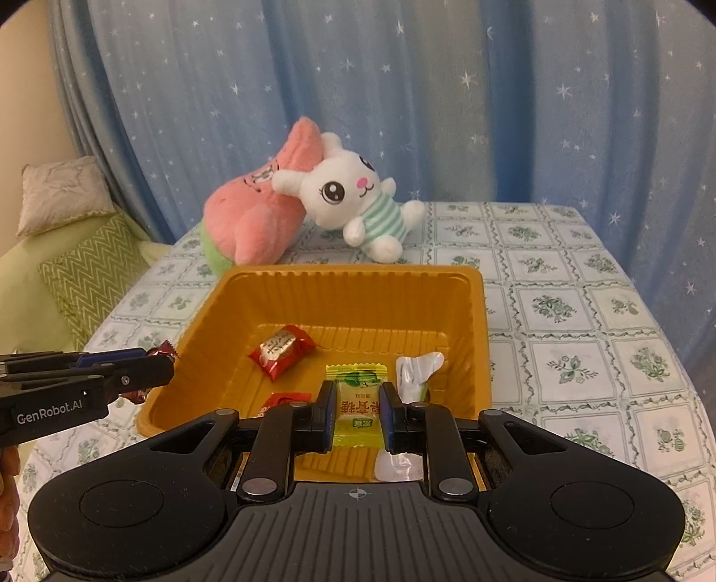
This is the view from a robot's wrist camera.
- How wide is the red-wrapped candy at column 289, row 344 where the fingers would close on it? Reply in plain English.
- The breadth of the red-wrapped candy at column 289, row 344 is about 0.04 meters.
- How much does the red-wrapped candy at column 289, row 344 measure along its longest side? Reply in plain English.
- The longest side of the red-wrapped candy at column 289, row 344 is approximately 0.06 meters.
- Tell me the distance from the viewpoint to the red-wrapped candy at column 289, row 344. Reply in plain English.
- From the viewpoint of this photo, the red-wrapped candy at column 289, row 344 is 0.32 meters away.
